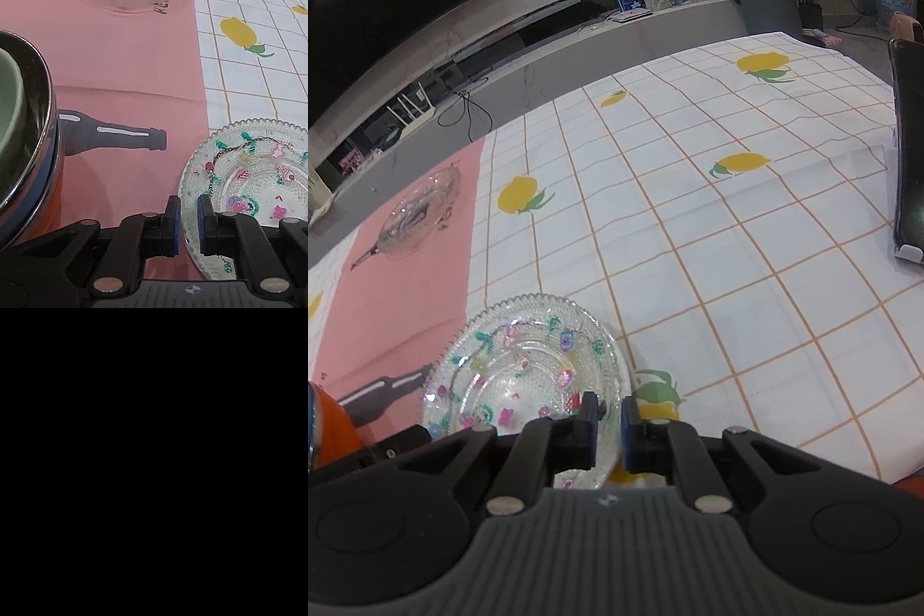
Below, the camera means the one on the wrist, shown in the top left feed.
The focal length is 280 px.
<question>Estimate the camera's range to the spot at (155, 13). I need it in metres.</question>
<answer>0.314 m</answer>
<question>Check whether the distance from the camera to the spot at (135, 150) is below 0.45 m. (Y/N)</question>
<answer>Y</answer>
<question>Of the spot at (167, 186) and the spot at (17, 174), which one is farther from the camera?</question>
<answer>the spot at (167, 186)</answer>
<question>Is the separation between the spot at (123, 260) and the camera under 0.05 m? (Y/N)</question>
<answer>N</answer>
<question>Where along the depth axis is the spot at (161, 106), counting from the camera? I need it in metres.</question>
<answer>0.234 m</answer>
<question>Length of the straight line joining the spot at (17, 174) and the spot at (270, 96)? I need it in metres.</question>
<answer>0.241 m</answer>
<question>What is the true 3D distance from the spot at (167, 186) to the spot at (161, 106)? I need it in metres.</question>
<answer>0.073 m</answer>
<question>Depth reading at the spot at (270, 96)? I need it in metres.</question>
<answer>0.259 m</answer>
